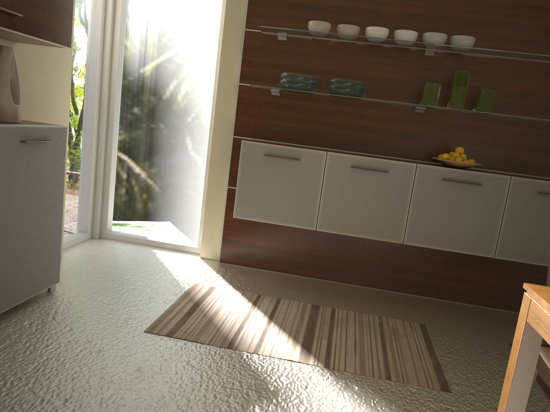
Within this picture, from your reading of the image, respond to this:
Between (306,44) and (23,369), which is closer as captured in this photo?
(23,369)

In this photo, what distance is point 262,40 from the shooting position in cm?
360

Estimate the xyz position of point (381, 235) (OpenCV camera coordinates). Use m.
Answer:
(0.75, 0.21, 3.35)

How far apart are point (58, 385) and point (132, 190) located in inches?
91.5

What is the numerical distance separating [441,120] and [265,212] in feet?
4.79

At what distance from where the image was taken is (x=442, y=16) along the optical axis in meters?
3.39

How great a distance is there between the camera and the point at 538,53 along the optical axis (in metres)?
3.34

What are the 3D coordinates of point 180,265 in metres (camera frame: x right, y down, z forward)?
(-0.74, 0.47, 3.74)

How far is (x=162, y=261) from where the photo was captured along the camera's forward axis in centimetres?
378

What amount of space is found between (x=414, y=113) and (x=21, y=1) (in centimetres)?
258

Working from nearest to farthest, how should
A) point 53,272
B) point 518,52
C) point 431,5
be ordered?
point 53,272 → point 518,52 → point 431,5

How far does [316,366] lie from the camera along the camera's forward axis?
7.96 feet

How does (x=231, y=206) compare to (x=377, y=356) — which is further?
(x=231, y=206)

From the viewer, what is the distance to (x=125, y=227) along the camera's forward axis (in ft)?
13.7

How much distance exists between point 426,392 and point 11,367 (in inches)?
75.4

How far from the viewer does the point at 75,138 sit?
3.71 meters

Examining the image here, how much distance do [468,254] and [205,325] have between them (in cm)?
209

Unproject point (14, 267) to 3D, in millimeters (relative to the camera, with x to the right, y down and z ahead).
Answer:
(-1372, 324, 2506)

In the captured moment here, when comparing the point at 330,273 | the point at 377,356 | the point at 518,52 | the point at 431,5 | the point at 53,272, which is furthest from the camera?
the point at 330,273

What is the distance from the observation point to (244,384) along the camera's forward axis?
2.18m

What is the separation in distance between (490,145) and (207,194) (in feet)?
7.20

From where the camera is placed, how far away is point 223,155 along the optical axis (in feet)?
12.6

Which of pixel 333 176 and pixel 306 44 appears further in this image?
pixel 306 44
